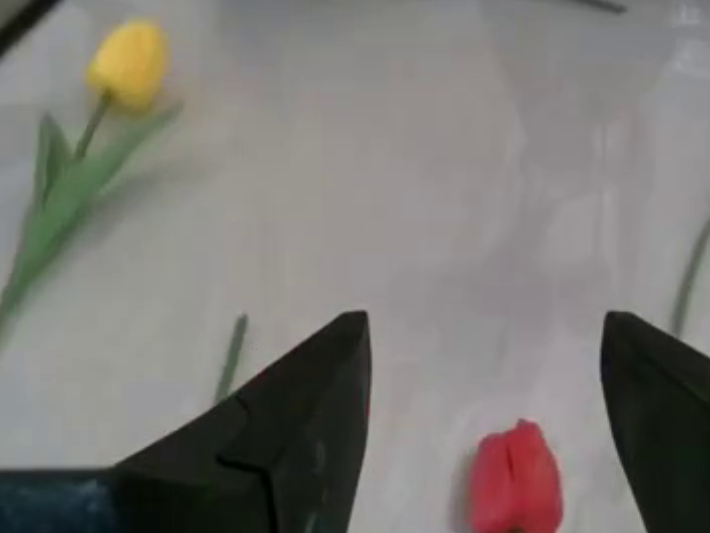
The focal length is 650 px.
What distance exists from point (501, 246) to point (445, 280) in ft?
0.121

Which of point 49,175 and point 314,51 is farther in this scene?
point 314,51

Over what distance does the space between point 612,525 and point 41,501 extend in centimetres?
26.1

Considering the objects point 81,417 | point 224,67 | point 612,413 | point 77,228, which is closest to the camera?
point 612,413

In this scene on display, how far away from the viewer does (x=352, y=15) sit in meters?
0.410

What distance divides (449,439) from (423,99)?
19.9 cm

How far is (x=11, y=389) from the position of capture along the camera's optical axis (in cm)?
27.3

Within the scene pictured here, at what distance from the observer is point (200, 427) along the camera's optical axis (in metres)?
0.068

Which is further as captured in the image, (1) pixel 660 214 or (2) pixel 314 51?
(2) pixel 314 51

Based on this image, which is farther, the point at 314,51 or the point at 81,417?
the point at 314,51

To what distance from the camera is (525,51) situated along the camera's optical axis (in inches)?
15.86

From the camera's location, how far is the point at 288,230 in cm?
32.0

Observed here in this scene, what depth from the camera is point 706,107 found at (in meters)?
0.384

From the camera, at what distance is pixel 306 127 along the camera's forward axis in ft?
1.170

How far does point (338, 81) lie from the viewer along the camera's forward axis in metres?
0.378

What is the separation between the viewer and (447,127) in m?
0.362

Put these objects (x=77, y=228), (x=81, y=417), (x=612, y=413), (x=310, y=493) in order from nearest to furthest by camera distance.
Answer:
(x=310, y=493), (x=612, y=413), (x=81, y=417), (x=77, y=228)

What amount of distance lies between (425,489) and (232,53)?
267mm

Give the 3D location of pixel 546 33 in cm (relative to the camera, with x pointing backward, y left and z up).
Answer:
(-41.4, -12.8, 15.6)

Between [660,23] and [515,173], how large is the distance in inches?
7.62

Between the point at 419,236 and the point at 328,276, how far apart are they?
0.050 metres

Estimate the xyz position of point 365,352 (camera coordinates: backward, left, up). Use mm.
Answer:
(-93, -2, -12)

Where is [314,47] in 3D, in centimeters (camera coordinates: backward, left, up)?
(-39.1, 2.4, 13.3)
